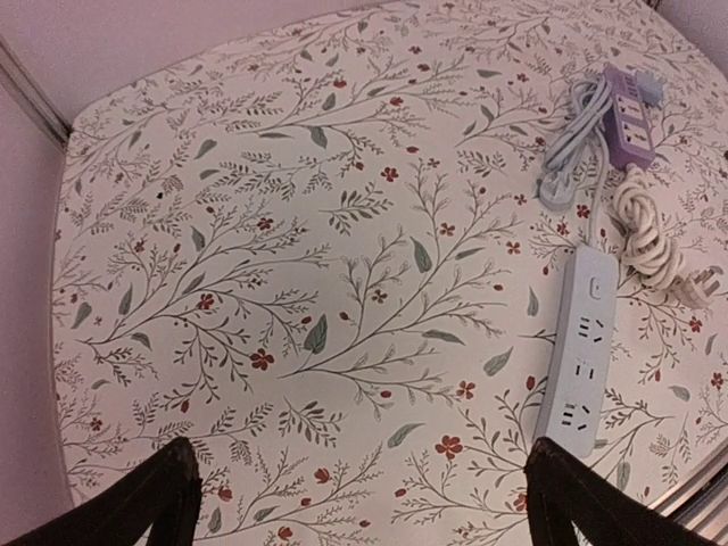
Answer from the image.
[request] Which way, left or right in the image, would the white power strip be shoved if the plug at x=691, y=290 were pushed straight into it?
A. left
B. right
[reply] A. left
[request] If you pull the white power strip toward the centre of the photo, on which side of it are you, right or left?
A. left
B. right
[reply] A. left
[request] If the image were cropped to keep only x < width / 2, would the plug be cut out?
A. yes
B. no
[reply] A. yes
